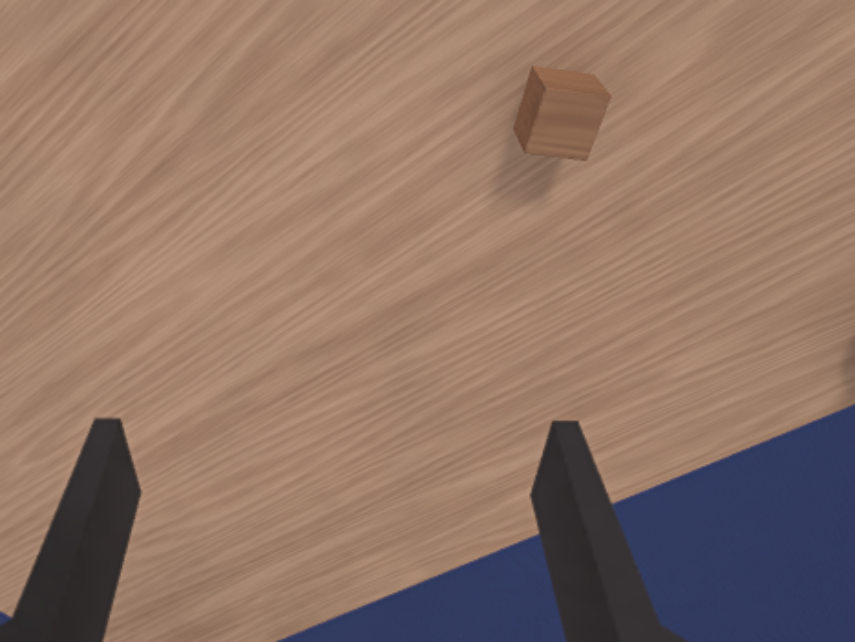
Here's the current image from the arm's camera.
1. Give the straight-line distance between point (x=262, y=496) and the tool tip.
27.8 cm
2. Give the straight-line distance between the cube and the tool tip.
16.8 cm
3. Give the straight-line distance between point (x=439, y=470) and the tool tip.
26.4 cm
